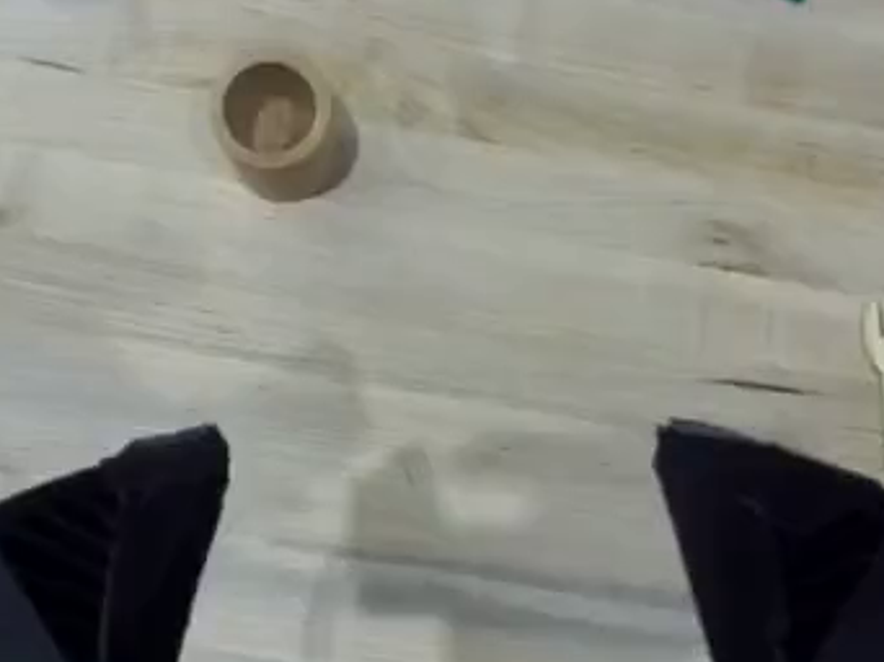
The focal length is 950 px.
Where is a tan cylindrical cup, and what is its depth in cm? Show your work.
Position in the image: (283, 122)
Edges: (233, 160), (334, 93)
Apparent size = sqrt((334 - 233)^2 + (160 - 93)^2) = 121 px
Actual size: about 5.6 cm
Depth = focal length * actual size / apparent size = 950 * 5.6 / 121 = 44.0 cm
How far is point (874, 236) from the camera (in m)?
0.504
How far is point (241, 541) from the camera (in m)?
0.476
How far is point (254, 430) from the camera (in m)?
0.481
